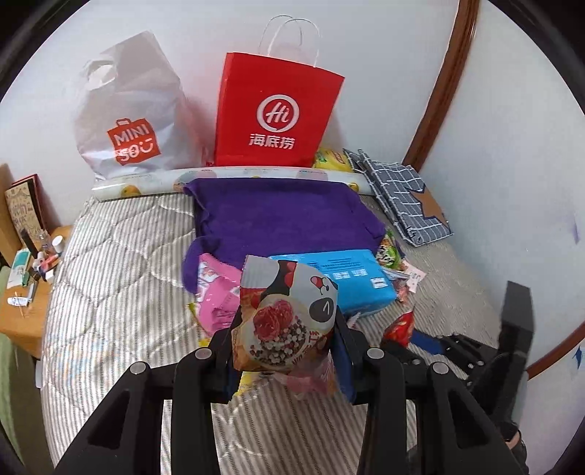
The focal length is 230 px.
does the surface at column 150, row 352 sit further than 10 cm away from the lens yep
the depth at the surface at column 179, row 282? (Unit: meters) 0.268 m
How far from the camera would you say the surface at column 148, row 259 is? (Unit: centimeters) 27.5 cm
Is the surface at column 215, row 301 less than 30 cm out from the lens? yep
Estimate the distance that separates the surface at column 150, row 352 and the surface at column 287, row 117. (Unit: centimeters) 46.0 cm
